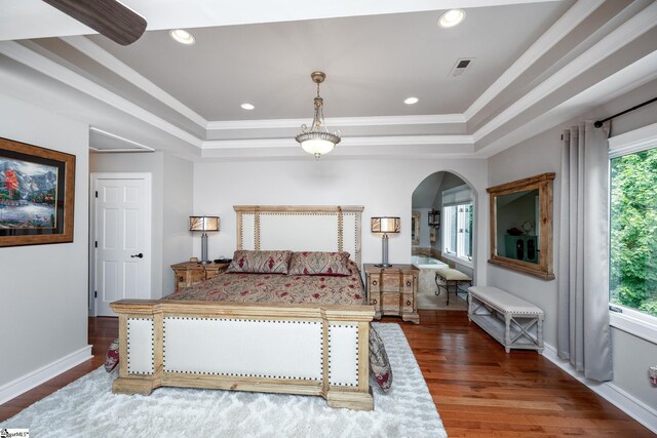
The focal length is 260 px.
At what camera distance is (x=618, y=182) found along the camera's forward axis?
217 centimetres

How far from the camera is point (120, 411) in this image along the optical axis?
1860mm

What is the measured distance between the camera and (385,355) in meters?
2.11

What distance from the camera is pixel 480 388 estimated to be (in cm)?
223

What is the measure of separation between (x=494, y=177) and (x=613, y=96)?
6.03 feet

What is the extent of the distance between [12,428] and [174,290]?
88.0 inches

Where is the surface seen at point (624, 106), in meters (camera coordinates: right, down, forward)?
(2.27, -0.87, 2.01)

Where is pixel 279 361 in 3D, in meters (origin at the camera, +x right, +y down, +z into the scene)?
(-0.37, 1.08, 2.00)

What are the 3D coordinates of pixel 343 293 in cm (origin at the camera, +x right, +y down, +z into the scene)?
(16, 78, 274)

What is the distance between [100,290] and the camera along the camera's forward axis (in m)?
3.78

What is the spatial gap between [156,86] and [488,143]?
13.1 feet

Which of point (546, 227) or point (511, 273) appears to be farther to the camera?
point (511, 273)

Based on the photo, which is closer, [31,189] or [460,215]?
[31,189]

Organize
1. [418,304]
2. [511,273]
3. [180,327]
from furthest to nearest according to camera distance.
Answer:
1. [418,304]
2. [511,273]
3. [180,327]

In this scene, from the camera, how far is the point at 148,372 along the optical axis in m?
2.05

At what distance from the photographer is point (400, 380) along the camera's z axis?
7.50ft

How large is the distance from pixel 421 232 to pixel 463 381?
6.57 meters

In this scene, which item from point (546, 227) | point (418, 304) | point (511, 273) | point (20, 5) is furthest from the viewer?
point (418, 304)

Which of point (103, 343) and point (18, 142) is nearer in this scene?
point (18, 142)

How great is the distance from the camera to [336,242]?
13.8 feet

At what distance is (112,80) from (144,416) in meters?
2.82

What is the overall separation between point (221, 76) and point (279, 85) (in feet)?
1.91

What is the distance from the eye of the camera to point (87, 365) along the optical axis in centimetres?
255
